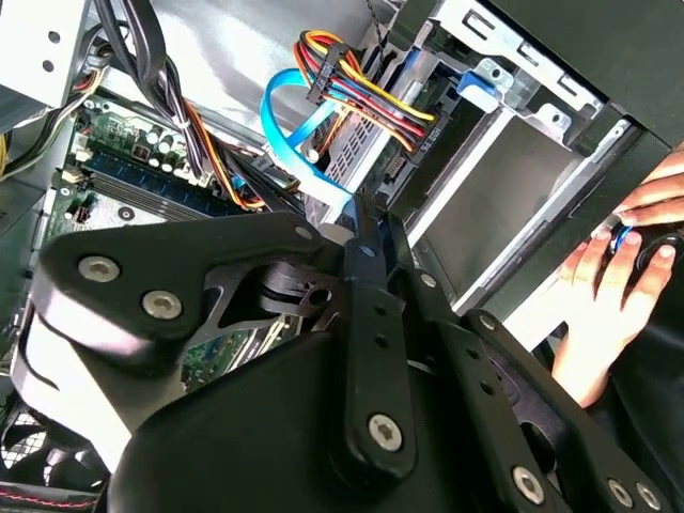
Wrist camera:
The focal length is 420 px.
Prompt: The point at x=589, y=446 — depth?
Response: about 8.6 cm

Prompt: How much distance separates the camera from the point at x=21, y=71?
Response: about 14.0 cm

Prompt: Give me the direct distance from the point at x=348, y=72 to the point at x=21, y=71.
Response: about 11.3 cm

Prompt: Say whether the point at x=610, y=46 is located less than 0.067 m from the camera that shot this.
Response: no

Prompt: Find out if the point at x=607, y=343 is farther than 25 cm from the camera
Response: yes

